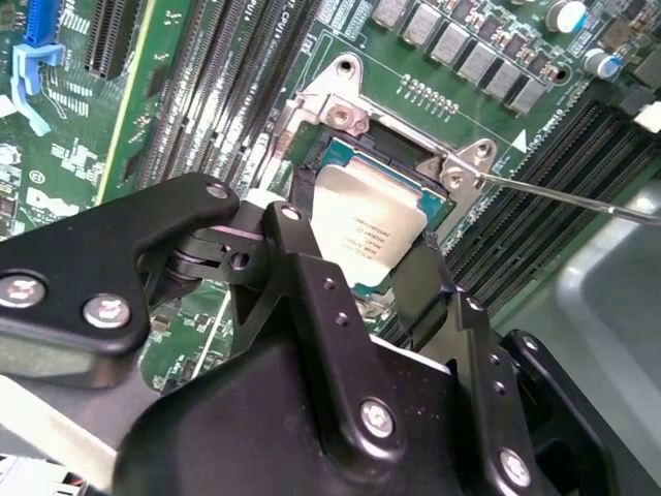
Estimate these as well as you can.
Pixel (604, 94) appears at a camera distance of 0.126 m.
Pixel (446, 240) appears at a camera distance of 0.166 m.
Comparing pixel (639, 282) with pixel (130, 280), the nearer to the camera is pixel (130, 280).
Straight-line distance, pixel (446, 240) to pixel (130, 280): 0.127 m.
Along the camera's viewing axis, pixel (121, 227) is 0.079 m out.
